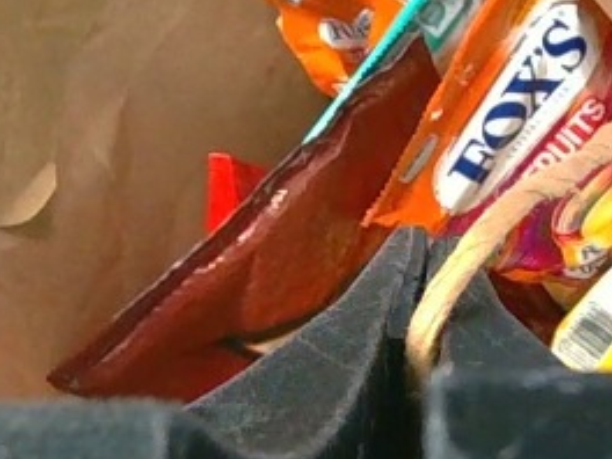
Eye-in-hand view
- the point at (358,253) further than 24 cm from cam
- yes
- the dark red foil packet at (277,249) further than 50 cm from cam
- no
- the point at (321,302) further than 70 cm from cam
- no
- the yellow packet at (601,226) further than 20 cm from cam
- yes
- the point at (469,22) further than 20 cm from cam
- yes
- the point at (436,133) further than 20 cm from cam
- yes
